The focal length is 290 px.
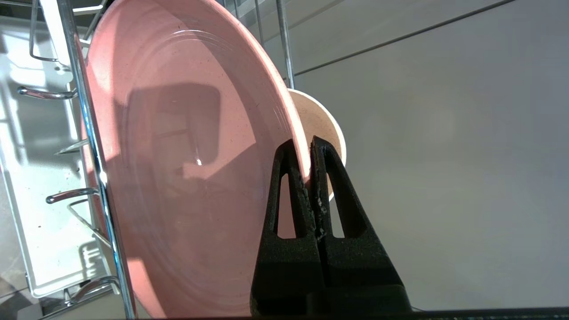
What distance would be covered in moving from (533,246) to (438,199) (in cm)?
8.4

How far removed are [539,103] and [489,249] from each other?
5.47 inches

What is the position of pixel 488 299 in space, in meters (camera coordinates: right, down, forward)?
(0.203, 0.134, 0.282)

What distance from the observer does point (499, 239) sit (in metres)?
0.265

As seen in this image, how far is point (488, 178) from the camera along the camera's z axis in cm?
26.3

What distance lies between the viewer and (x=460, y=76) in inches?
10.38

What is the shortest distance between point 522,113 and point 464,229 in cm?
12.0

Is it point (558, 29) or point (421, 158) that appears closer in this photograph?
point (558, 29)

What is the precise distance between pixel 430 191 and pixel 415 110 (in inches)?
3.46

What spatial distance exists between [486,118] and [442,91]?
46 millimetres

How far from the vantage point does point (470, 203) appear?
27.7 cm

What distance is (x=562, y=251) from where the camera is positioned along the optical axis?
235 mm

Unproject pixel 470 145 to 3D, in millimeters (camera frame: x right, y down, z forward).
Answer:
(175, -18, 268)

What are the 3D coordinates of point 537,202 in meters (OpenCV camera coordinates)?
(0.215, 0.033, 0.240)

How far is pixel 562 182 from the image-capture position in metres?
0.227

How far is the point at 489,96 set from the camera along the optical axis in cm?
25.0

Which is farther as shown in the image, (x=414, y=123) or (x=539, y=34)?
(x=414, y=123)

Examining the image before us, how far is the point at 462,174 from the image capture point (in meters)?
0.278

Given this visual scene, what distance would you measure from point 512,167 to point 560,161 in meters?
0.031

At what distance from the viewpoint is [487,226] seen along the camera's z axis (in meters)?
0.270
